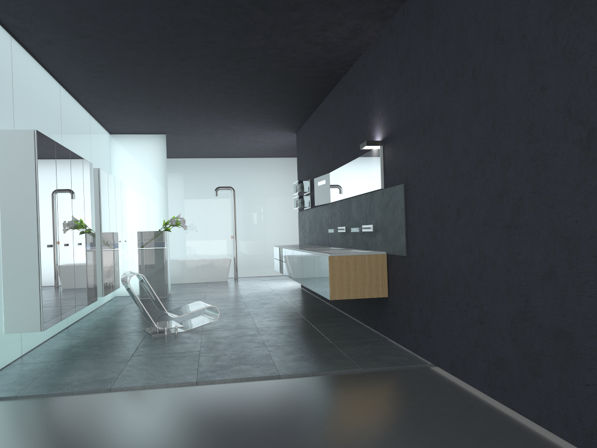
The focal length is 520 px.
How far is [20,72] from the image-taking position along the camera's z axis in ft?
20.8

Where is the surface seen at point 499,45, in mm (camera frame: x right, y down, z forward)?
(1477, -1393, 3791)

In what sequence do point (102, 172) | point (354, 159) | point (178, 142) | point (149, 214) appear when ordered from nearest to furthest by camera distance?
point (354, 159)
point (102, 172)
point (149, 214)
point (178, 142)

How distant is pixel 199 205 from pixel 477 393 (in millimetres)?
12862

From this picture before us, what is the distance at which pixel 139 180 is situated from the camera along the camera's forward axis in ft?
39.6

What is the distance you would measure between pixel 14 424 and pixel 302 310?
5.62 m

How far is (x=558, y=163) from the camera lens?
319 centimetres

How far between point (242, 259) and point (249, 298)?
17.9ft

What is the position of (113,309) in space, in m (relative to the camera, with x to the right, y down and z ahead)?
(-3.53, 1.42, 9.89)

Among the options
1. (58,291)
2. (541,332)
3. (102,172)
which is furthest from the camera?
(102,172)

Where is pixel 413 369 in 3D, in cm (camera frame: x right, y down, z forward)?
(113, 131, 506)

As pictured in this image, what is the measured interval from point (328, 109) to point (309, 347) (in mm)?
4757

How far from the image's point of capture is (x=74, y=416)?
158 inches

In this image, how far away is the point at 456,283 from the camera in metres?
4.59

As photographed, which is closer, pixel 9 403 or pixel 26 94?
pixel 9 403

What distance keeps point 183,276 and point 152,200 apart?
338 centimetres

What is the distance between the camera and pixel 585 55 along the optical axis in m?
2.94

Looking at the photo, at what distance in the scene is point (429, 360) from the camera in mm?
5209

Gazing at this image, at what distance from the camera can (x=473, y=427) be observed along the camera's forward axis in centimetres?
355

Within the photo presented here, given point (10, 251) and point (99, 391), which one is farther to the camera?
point (10, 251)

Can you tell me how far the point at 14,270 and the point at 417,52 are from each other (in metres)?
4.86

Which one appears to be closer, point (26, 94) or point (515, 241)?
point (515, 241)

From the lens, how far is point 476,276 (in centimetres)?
424
